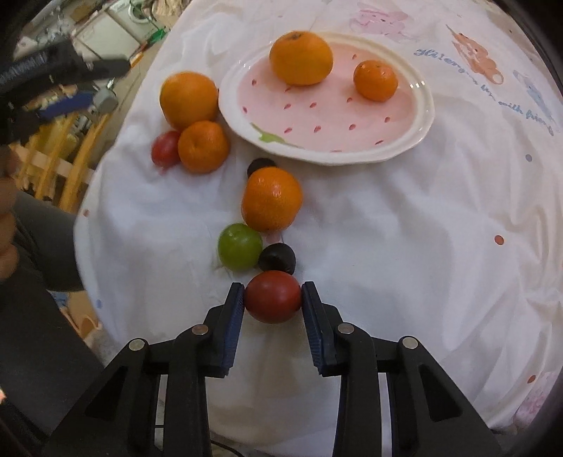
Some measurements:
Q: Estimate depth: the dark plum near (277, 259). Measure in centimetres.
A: Approximately 13.4 centimetres.
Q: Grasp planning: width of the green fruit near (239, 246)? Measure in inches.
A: Approximately 1.2 inches.
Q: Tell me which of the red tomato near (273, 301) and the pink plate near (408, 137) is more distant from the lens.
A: The pink plate.
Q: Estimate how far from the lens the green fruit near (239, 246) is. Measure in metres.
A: Approximately 0.135 metres.
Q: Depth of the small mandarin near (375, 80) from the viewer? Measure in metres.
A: Approximately 0.138 metres.
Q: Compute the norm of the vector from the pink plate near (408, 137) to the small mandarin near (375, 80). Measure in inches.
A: Approximately 2.5 inches.
